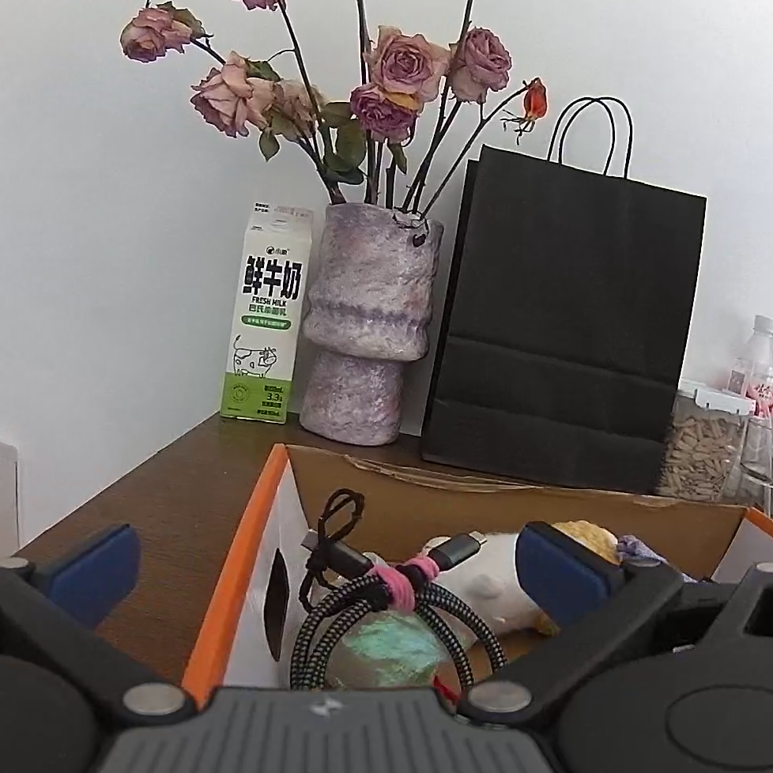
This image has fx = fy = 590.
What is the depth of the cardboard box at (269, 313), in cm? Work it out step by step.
Physical size: about 7.1 cm
Opposite edges: (234, 308), (301, 318)
Size in the image = sqrt((301 - 234)^2 + (318 - 308)^2) = 68 px
Distance = focal length * physical size / size in the image = 590 * 7.1 / 68 = 61.6 cm
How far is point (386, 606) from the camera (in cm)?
21.2
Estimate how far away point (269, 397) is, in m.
0.631
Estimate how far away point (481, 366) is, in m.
0.574
